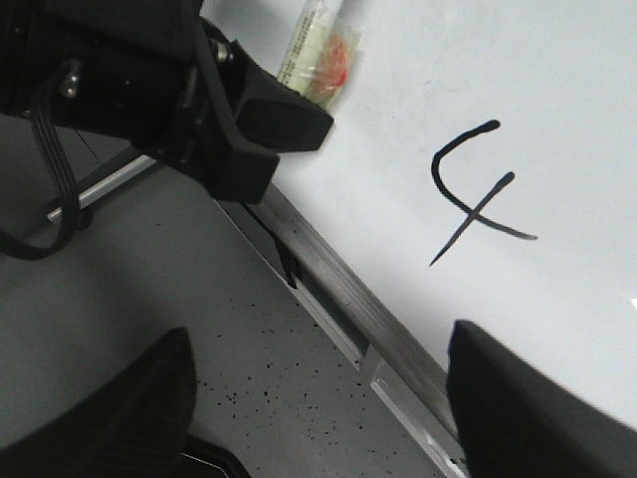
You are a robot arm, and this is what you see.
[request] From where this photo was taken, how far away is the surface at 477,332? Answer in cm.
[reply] 10.6 cm
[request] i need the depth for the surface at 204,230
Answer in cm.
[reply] 127.1 cm
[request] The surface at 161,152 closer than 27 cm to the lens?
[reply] yes
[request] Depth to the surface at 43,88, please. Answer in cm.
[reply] 16.6 cm
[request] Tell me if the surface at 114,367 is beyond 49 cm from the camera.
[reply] yes
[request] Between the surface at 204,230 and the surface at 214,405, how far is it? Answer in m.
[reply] 0.431 m
